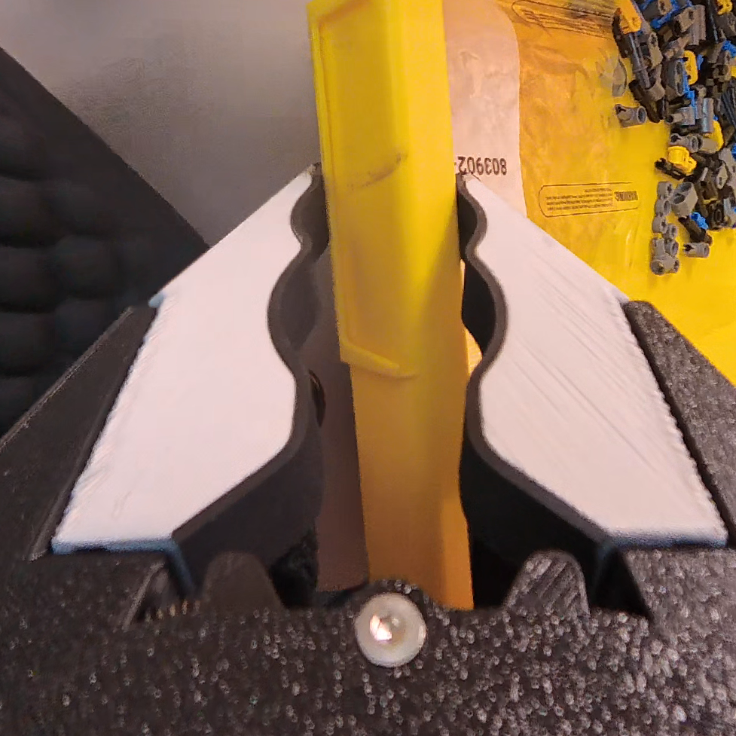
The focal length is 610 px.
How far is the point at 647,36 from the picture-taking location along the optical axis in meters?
0.217

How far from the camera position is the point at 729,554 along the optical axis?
0.065m

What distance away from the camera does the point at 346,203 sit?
0.410 feet

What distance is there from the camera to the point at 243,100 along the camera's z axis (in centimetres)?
19.2

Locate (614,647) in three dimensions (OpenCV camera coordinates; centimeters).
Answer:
(2.1, 2.2, 5.6)

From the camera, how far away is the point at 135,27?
166mm

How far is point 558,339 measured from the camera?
8.8cm

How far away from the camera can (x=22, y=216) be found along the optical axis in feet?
0.477

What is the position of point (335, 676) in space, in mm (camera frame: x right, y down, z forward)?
(-2, 23, 56)

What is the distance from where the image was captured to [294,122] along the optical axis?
206 mm

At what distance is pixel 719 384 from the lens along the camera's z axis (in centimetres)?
8.0
